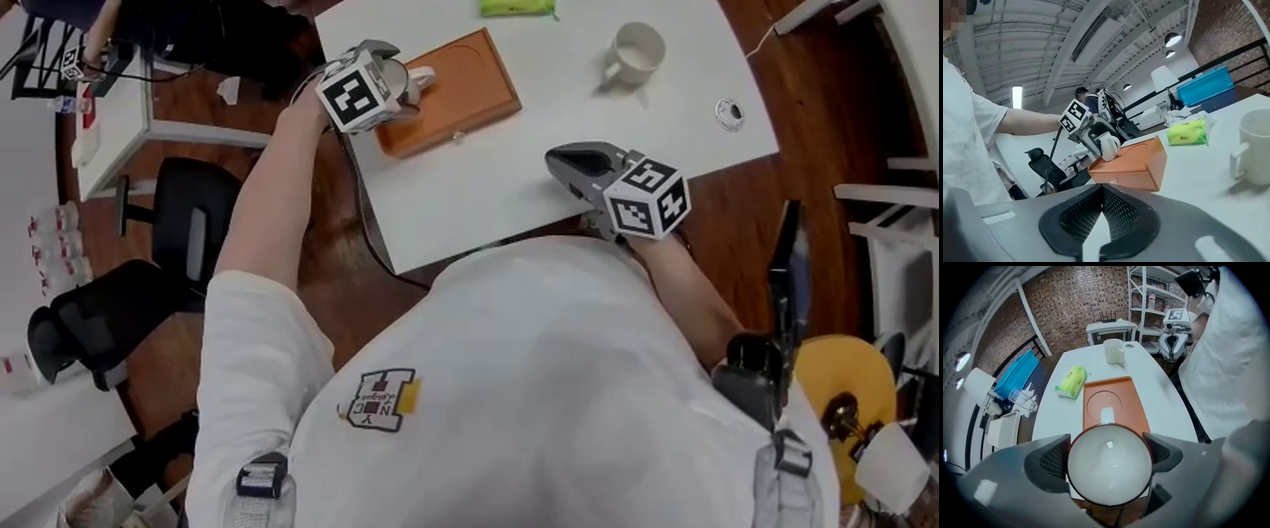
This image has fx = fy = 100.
Question: Work out how far the spot at pixel column 1150, row 128 is from the camera's viewpoint. I need it in metres.
Answer: 0.70

Question: Depth estimate for the spot at pixel column 1130, row 76, please. I need it in metres.
Answer: 4.75

Question: what is distance of the spot at pixel column 1041, row 101 to the camera
I need it in metres.
Answer: 3.46

Question: Please tell me the depth of the spot at pixel column 1095, row 212 as seen from the camera. I need it in metres.
Answer: 0.09

Question: What distance is the spot at pixel column 1018, row 181 from the camera at? I need it in metres.
Answer: 2.17

Question: The spot at pixel column 1168, row 64 is less than 3m from camera, true? Write 1 for yes and 0 for no.
Answer: 0

Question: Is distance camera to the spot at pixel column 1158, row 57 smaller than 3m? Write 1 for yes and 0 for no.
Answer: 0

Question: What's the 3D distance the spot at pixel column 1158, row 57 to the spot at pixel column 1130, row 76? I need it in metres.
Answer: 1.71

